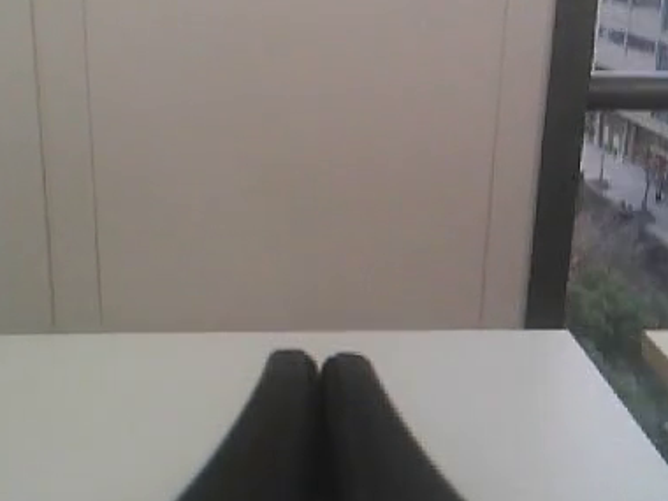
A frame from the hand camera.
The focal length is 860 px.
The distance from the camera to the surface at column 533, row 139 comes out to 88.5cm.
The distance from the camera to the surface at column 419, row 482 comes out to 8.6cm.
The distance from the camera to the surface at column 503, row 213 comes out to 90.8cm.
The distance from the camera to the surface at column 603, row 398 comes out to 69.3cm.
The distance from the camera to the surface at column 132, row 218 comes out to 86.1cm.
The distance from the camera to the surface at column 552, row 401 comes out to 68.7cm.
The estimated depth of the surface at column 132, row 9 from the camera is 79.4cm.
